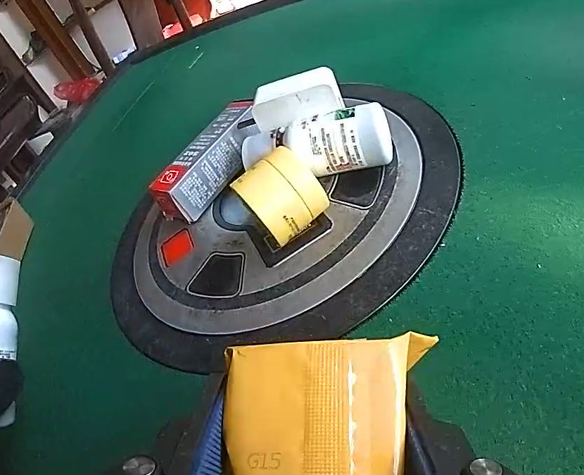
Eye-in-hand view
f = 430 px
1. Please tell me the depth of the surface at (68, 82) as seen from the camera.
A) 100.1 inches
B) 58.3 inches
A
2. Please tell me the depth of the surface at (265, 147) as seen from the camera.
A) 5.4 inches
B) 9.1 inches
B
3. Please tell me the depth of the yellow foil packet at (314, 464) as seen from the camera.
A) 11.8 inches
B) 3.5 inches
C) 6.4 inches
B
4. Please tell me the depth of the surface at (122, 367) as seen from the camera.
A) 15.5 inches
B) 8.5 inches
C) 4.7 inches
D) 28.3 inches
B
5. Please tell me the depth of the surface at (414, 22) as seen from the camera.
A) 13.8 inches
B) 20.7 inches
A
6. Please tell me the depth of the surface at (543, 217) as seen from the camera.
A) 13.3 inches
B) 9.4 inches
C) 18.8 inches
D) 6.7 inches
D
